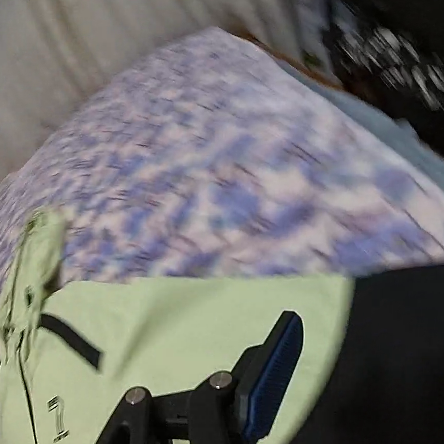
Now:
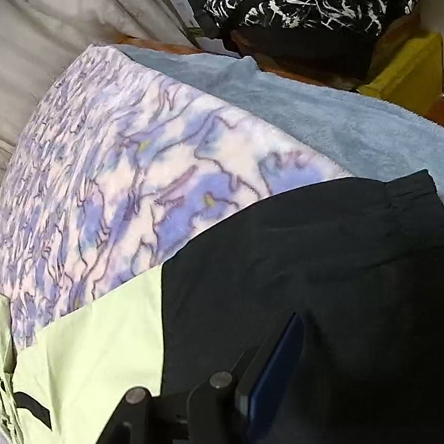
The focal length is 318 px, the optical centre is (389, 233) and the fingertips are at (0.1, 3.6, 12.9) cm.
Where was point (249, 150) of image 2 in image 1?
[441, 216]
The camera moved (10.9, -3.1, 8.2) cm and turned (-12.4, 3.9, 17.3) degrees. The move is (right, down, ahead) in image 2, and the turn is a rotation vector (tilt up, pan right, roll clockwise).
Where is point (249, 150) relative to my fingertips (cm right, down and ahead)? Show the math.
Match in image 1: (441, 216)
Lens distortion: too large to triangulate
Depth ≈ 20.1 cm
Right of the camera ≈ -9.8 cm
Down from the camera ≈ -5.7 cm
Offset = (right, down, depth) − fingertips = (-9.8, -5.7, 20.1) − (0.1, 3.6, 12.9) = (-9.9, -9.3, 7.2) cm
If I closed now, would that point be between the fingertips? no
